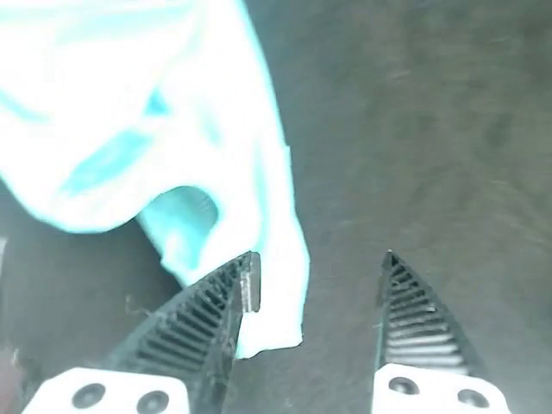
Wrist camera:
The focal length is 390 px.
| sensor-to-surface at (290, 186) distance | 21cm |
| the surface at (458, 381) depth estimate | 8cm |
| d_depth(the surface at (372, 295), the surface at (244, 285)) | 10cm |
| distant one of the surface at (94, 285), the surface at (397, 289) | the surface at (94, 285) |
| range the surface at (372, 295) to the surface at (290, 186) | 8cm |
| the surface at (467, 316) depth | 22cm |
